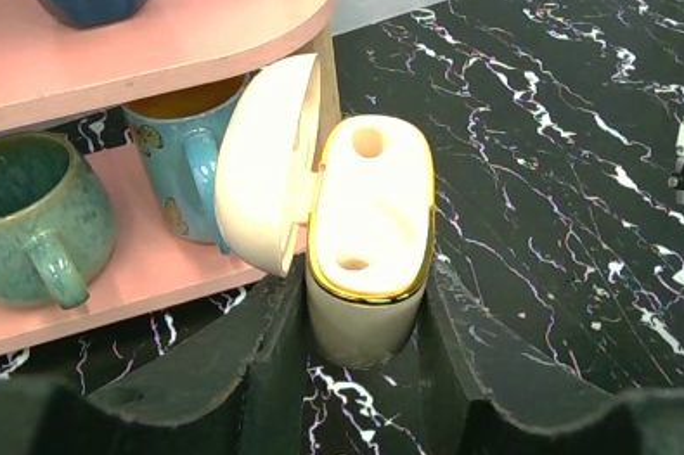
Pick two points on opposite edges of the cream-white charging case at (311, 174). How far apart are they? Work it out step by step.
Real size ≈ 4.9 cm
Opposite edges: (242, 95), (419, 297)
Size in the image = sqrt((419 - 242)^2 + (297 - 95)^2) = 269 px
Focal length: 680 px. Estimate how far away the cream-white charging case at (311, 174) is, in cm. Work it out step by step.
Depth = focal length * real size / size in the image = 680 * 4.9 / 269 = 12.4 cm
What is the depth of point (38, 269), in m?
0.39
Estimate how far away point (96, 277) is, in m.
0.47
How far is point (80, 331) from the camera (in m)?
0.45
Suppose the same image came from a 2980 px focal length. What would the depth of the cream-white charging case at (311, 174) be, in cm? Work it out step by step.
Depth = focal length * real size / size in the image = 2980 * 4.9 / 269 = 54.3 cm
